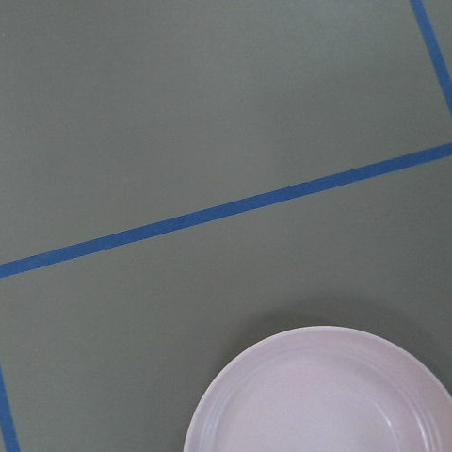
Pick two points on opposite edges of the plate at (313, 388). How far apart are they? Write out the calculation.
Real size ≈ 16.8 cm
Edge pixels: (207, 389), (444, 389)
Apparent size = 444 - 207 = 237 px
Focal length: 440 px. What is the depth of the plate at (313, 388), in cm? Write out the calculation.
Depth = focal length * real size / apparent size = 440 * 16.8 / 237 = 31.2 cm
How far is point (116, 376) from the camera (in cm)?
33.1
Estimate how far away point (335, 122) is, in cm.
35.1
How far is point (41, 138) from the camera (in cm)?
35.0
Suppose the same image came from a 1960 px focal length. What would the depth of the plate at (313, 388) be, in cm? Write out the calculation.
Depth = focal length * real size / apparent size = 1960 * 16.8 / 237 = 138.9 cm
